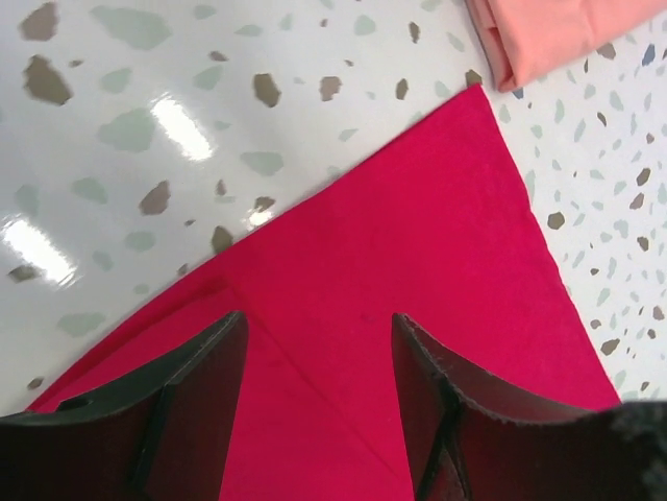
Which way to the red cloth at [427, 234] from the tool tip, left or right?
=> Right, I think.
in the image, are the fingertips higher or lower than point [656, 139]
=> The fingertips are lower in the image.
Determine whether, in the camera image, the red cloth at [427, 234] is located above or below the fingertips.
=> The red cloth at [427, 234] appears above the fingertips in the camera image.
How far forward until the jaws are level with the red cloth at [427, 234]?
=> I'd say 11.5cm.
